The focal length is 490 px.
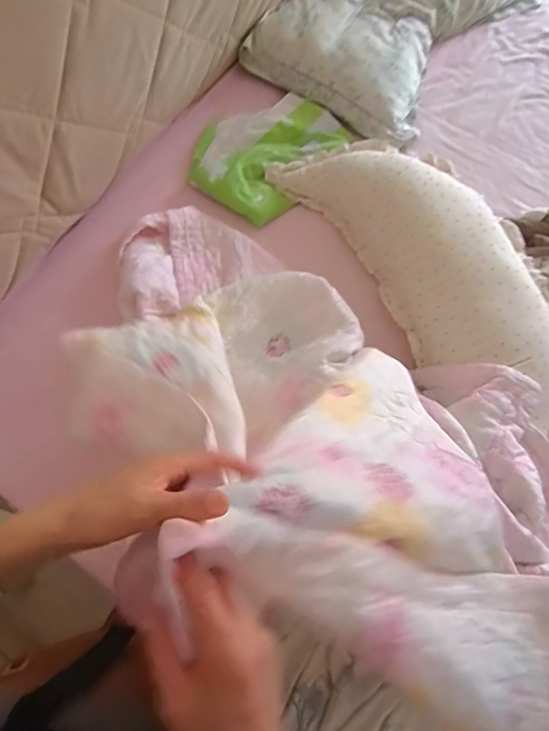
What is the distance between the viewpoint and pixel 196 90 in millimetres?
1098

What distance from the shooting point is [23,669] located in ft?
1.749

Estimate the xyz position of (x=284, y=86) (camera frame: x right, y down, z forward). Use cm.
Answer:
(2.3, -65.1, 112.5)

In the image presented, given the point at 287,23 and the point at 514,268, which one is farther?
the point at 287,23

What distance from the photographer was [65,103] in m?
0.829

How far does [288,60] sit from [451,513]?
40.58 inches

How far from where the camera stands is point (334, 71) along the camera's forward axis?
105.1cm

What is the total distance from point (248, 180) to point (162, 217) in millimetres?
197

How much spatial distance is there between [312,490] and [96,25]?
83.5 cm

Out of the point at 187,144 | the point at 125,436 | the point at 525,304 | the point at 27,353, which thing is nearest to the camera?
the point at 125,436

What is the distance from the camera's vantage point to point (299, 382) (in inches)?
31.70

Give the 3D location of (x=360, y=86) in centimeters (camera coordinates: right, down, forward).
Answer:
(18.8, -60.8, 105.0)

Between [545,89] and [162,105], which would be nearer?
[162,105]

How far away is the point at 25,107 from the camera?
78.5cm

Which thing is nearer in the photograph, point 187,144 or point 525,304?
point 525,304

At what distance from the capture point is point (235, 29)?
106.7cm

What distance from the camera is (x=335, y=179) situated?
38.23 inches

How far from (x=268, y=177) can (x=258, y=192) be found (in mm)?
45

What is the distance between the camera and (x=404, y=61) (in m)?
1.094

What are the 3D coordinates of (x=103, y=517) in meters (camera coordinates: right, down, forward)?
(-0.112, 0.100, 0.326)

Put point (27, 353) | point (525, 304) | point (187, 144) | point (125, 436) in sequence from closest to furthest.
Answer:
point (125, 436) → point (525, 304) → point (27, 353) → point (187, 144)

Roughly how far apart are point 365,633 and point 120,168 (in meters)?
0.965

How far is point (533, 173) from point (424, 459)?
0.820m
